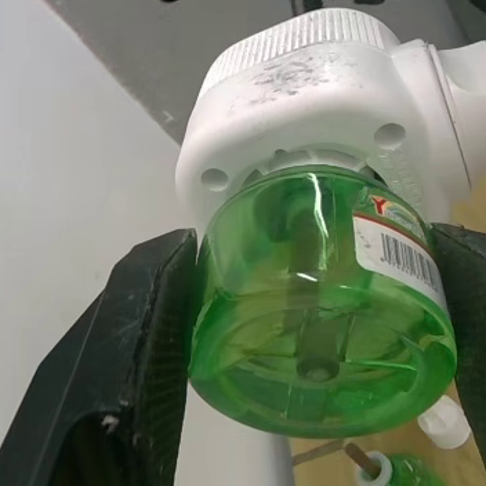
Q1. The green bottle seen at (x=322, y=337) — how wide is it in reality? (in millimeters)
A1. 37 mm

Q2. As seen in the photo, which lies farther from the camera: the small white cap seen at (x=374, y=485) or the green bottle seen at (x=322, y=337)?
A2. the small white cap

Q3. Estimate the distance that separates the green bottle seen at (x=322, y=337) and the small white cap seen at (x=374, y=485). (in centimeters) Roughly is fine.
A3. 24 cm

